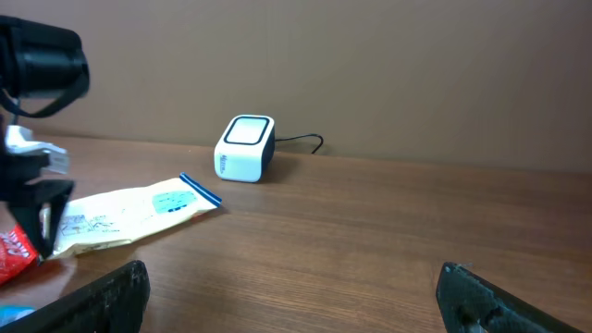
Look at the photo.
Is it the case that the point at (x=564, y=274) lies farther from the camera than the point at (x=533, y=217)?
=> no
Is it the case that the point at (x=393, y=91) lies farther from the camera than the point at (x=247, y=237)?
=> yes
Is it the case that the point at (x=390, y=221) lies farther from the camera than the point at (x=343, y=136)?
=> no
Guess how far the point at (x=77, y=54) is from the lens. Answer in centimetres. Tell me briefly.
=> Looks like 29.3 centimetres.
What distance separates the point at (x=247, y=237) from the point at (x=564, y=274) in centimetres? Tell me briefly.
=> roughly 36.5 centimetres
